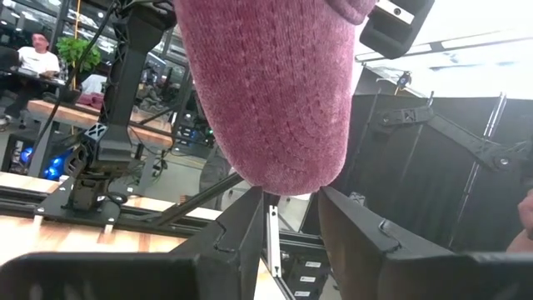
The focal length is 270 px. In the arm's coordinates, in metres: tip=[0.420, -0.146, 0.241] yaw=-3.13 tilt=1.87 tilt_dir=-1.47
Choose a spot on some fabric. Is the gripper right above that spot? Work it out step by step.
Fabric: pixel (269, 47)
Where the gripper would land: (293, 199)
Gap right in the picture: about -0.024 m
Gap up in the picture: about -0.022 m, after correcting for the viewing angle (in raw pixels, the point is above the landing spot)
Picture right, in the arm's axes = (cos(yaw), sin(yaw)) = (cos(-3.13), sin(-3.13)) = (-1.000, -0.012)
Picture up, in the arm's axes = (-sin(yaw), cos(yaw)) = (0.012, -1.000)
Move = gap right * picture right + gap up * picture up = -0.024 * (-1.000, -0.012) + (-0.022) * (0.012, -1.000) = (0.024, 0.022) m
New position = tip + move = (0.420, -0.146) + (0.024, 0.022) = (0.444, -0.124) m
Length of the move = sqrt(0.024^2 + 0.022^2) = 0.033 m
Lined up (within 0.02 m)? 0.033 >= 0.02, so no
